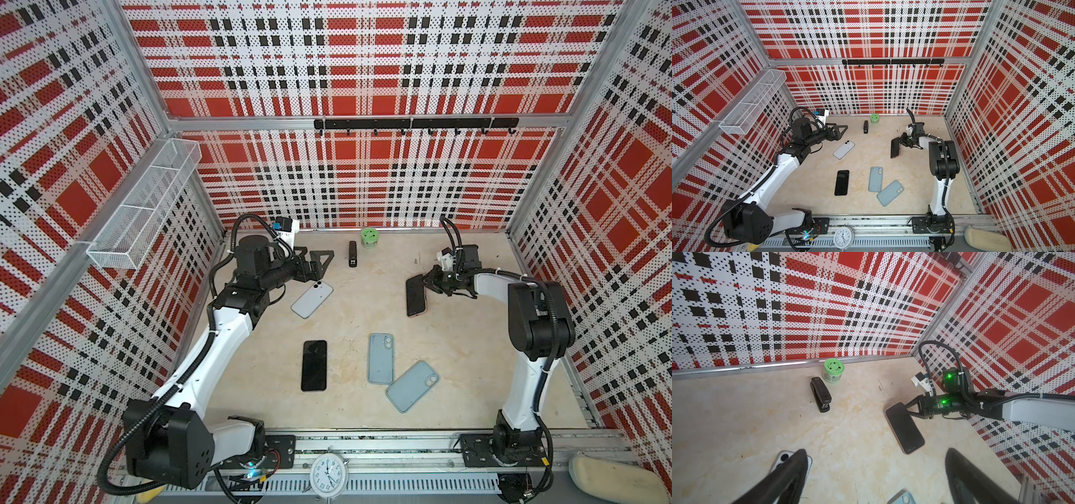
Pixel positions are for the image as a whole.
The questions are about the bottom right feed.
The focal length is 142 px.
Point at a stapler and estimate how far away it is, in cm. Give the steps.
Location: (820, 394)
Opposite edges: (815, 376), (827, 411)
Apparent size = √((827 − 815)² + (411 − 376)²) = 37 px
Actual size ≈ 10.5 cm
Depth = focal length × actual size ÷ apparent size = 142 × 10.5 ÷ 37 = 40.3 cm
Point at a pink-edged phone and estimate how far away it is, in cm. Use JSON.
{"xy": [905, 428], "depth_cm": 48.4}
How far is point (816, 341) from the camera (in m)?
0.53
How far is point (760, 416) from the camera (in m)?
0.34
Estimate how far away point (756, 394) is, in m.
0.37
